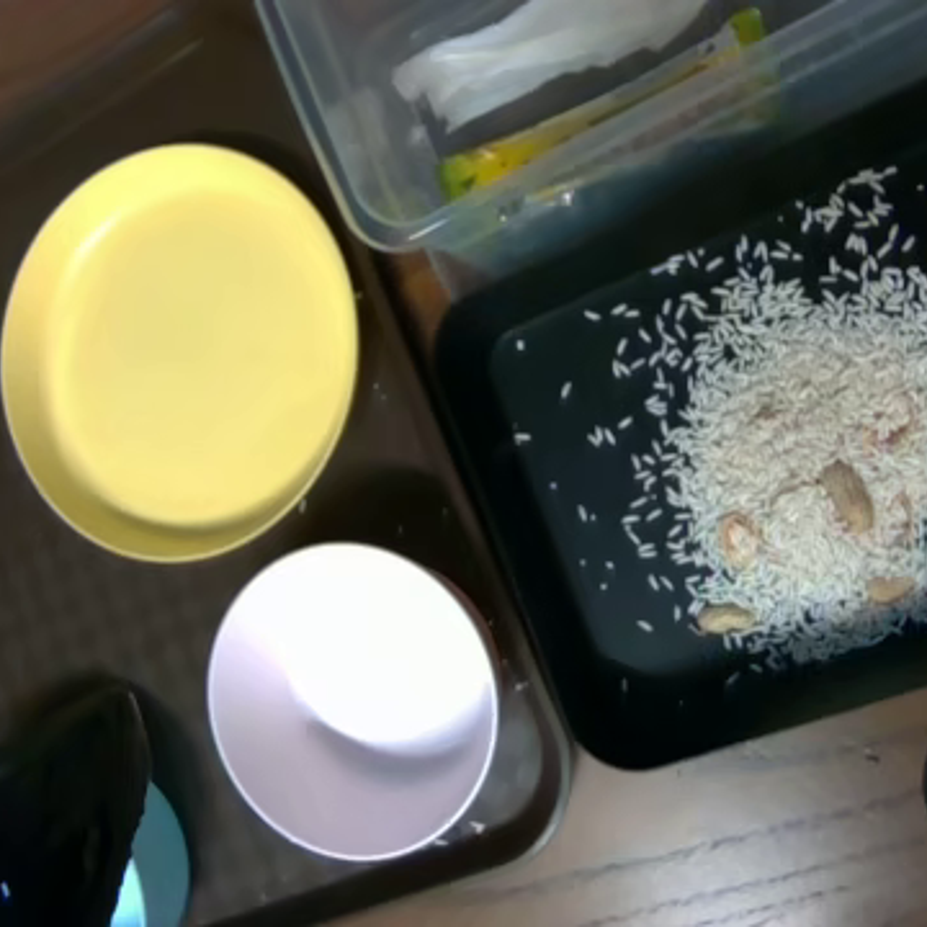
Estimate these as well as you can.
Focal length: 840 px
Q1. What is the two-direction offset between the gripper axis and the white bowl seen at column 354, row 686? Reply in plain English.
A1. Move the gripper 75 mm to the left and 167 mm down.

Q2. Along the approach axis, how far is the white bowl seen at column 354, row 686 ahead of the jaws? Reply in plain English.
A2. Roughly 215 mm ahead of the tips.

